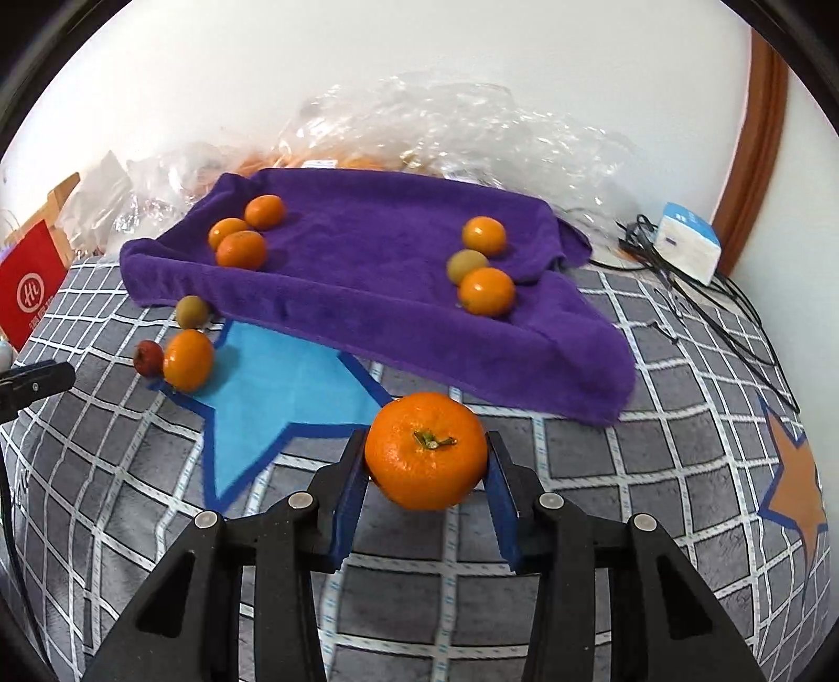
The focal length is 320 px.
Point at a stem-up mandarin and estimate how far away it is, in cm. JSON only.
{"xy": [426, 451], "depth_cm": 9.4}
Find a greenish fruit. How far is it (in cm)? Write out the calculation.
Position in the image: (467, 265)
Opposite edges: (447, 275), (481, 253)
Apparent size = sqrt((481 - 447)^2 + (275 - 253)^2) = 40 px
Actual size: about 2.7 cm
Depth = focal length * actual size / apparent size = 320 * 2.7 / 40 = 21.6 cm
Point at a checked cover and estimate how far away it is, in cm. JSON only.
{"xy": [472, 604], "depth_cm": 9.6}
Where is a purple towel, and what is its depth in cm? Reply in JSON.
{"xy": [367, 252], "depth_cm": 24.0}
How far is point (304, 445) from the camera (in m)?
0.140
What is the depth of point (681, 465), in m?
0.131
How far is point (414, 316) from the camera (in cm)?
15.1
